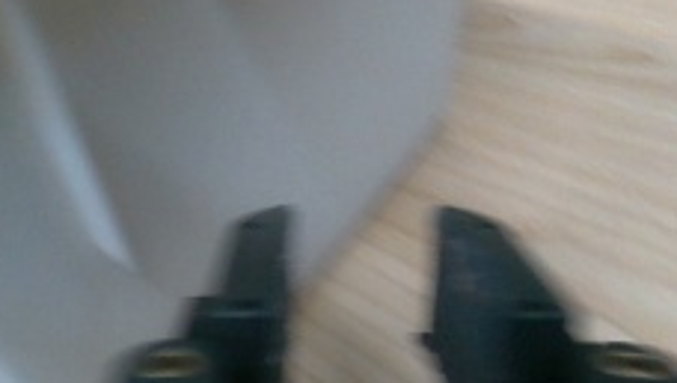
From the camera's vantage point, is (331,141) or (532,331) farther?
(331,141)

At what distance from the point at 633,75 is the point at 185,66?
0.172m

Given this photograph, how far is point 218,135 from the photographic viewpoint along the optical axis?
0.323ft

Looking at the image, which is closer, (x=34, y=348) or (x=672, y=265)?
(x=34, y=348)

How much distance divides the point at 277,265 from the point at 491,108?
0.473ft

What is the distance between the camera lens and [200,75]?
0.358ft

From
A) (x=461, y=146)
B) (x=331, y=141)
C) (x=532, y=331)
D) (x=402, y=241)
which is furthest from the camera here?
(x=461, y=146)

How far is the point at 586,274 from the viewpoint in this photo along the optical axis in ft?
0.548

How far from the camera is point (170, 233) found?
9.5cm

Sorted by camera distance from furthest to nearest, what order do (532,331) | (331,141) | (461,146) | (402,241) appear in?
(461,146) → (402,241) → (331,141) → (532,331)

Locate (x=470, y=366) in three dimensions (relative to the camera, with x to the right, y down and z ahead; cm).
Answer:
(1.8, 2.4, 8.6)

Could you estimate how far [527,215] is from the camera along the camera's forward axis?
7.17 inches

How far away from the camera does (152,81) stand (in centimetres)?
10.0

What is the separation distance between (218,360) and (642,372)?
0.047 meters

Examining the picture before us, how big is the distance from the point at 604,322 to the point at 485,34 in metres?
0.127

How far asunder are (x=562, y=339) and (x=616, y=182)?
12.6 cm

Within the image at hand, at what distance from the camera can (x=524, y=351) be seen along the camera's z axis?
7.6 cm

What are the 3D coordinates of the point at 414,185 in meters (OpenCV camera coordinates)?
(0.022, -0.001, 0.192)

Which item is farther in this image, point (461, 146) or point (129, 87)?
point (461, 146)

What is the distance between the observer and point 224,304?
79 millimetres

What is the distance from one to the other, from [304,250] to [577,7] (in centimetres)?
16.1

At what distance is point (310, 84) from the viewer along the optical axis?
0.451 ft

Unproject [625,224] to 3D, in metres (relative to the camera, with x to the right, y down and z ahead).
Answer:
(0.077, 0.009, 0.178)
